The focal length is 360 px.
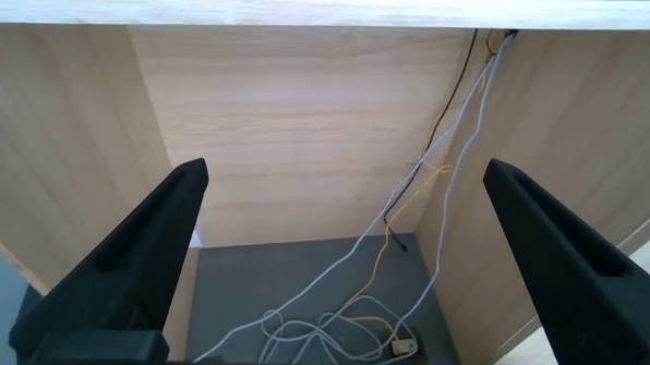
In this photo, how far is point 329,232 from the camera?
117.1cm

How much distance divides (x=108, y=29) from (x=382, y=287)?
36.67 inches

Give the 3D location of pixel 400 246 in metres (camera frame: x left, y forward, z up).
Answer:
(-0.246, 1.176, -0.215)

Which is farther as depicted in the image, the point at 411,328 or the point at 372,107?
the point at 411,328

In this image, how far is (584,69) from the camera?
0.563 m

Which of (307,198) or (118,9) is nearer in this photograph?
(118,9)

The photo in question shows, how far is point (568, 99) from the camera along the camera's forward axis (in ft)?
1.939

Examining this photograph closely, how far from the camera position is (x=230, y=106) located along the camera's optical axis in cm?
77.7

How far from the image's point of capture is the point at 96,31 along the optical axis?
0.519 metres

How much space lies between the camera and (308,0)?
211mm

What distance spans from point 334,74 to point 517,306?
2.037 ft

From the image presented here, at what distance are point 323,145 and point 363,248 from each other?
1.392ft

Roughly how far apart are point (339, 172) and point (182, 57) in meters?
0.482

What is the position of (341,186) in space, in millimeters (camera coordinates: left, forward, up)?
(-45, 1021, -16)

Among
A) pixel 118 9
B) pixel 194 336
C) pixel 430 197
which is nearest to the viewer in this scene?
pixel 118 9

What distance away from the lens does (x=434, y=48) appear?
75.3cm

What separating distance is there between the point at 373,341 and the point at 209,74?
2.655 feet

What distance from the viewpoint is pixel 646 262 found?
21.15 inches

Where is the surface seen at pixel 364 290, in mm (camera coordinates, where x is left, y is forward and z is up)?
(-117, 1079, -329)

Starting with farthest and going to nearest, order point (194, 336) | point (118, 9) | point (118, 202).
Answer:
1. point (194, 336)
2. point (118, 202)
3. point (118, 9)

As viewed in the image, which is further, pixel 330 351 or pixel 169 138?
pixel 330 351

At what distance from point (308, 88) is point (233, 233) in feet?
1.785

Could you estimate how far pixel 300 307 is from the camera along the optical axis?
1035mm
